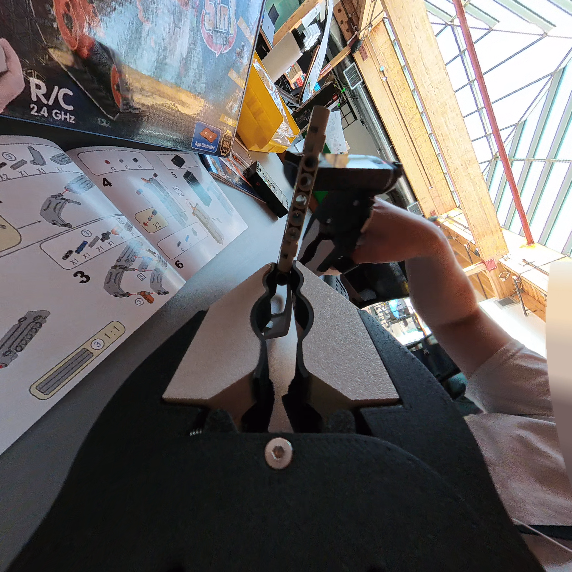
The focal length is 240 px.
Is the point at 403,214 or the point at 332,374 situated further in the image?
the point at 403,214

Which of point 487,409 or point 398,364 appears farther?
point 487,409

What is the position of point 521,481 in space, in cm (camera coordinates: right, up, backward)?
(26.9, -22.3, -27.4)

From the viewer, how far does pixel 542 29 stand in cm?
445.9

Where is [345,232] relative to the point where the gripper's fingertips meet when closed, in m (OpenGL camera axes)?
(0.069, 0.047, -0.124)

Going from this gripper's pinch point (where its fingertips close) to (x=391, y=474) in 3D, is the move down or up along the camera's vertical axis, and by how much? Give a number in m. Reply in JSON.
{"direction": "down", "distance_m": 0.051}

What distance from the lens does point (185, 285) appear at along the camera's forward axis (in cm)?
21.7

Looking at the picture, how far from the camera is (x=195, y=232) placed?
0.817 feet

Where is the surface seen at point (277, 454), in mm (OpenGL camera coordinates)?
(-2, -37, -53)

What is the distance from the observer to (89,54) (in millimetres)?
142

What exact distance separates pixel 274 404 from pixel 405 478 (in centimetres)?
21.9

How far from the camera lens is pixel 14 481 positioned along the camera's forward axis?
9.7 cm

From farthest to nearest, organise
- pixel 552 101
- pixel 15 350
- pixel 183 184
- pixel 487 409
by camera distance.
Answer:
pixel 552 101 > pixel 487 409 > pixel 183 184 > pixel 15 350

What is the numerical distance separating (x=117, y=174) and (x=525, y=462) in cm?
52.6

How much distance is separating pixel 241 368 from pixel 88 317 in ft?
0.379

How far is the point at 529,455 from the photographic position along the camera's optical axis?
289mm

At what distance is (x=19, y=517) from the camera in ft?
0.309

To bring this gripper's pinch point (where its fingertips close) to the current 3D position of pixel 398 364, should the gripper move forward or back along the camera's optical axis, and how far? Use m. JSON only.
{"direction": "back", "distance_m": 0.079}

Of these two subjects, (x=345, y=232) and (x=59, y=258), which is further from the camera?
(x=345, y=232)

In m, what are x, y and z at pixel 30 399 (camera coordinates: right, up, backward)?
(-0.115, -0.051, -0.108)

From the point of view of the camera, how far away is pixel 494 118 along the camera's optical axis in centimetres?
488.0

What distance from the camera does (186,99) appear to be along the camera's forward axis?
222mm

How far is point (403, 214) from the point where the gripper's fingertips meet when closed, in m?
0.214

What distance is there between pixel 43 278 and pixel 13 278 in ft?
0.033

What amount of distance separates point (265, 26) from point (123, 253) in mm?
4915

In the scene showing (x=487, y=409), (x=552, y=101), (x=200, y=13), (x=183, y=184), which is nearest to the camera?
(x=200, y=13)

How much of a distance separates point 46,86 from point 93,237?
0.266 feet
